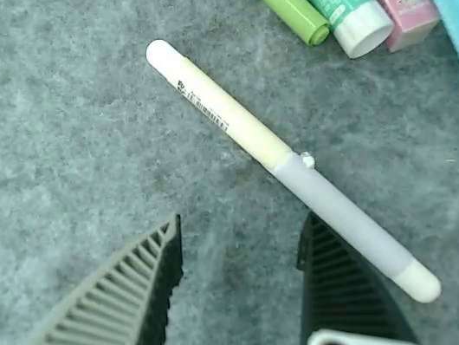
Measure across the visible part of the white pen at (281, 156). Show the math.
Real span ~ 14.6 cm
Endpoints: (152, 42), (438, 296)
Apparent span = sqrt((438 - 152)**2 + (296 - 42)**2) = 383 px
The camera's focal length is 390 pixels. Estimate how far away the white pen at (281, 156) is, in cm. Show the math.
Depth = focal length * real span / apparent span = 390 * 14.6 / 383 = 14.9 cm
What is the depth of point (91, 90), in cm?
16.8
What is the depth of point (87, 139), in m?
0.16
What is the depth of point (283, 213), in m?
0.15
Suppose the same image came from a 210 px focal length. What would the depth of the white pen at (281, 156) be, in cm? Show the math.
Depth = focal length * real span / apparent span = 210 * 14.6 / 383 = 8.0 cm
